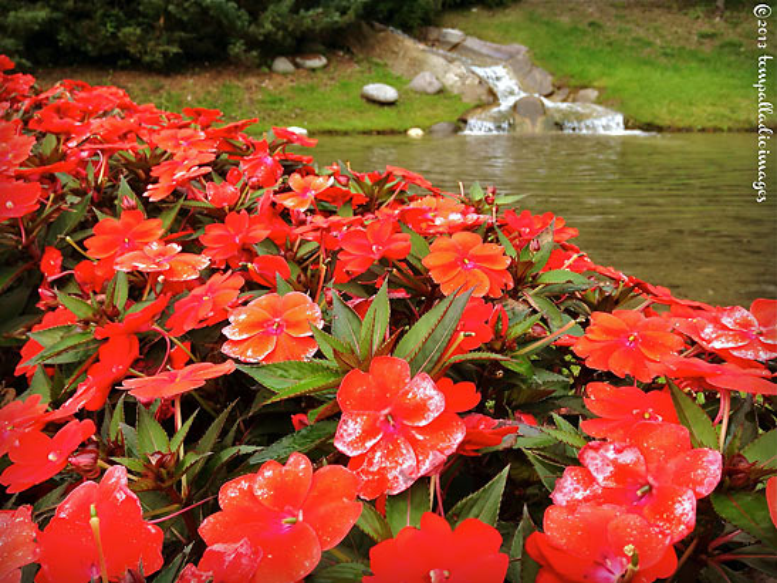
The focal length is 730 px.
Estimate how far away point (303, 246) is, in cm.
33.8
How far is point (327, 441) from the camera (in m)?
0.299
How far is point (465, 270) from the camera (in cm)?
31.9
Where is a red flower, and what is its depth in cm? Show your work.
Pixel: (645, 477)
Opposite edges: (561, 477), (719, 477)
Size in pixels = 719 − 561 = 158 px
Real size ≈ 6.3 cm
Depth = focal length × real size ÷ size in pixels = 730 × 6.3 ÷ 158 = 29.1 cm
